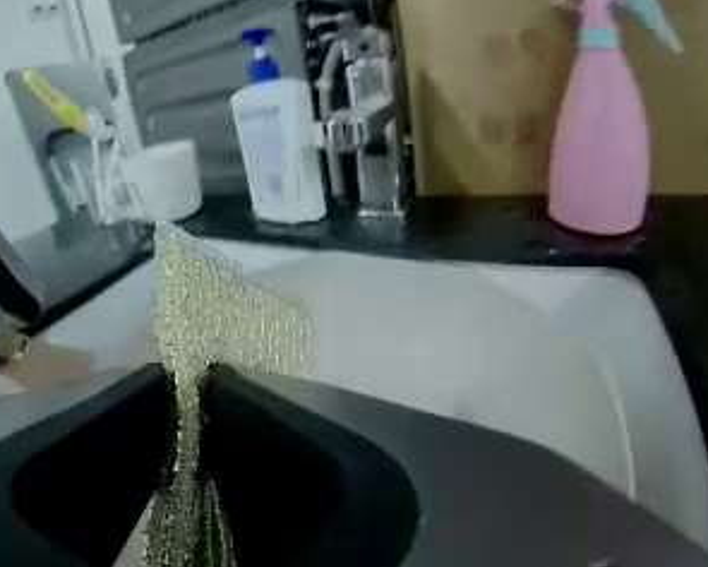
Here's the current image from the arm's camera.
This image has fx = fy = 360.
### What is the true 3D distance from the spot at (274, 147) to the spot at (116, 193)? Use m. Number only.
0.212

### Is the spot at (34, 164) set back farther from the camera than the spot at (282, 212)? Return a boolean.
True

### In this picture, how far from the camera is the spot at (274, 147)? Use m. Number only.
0.336

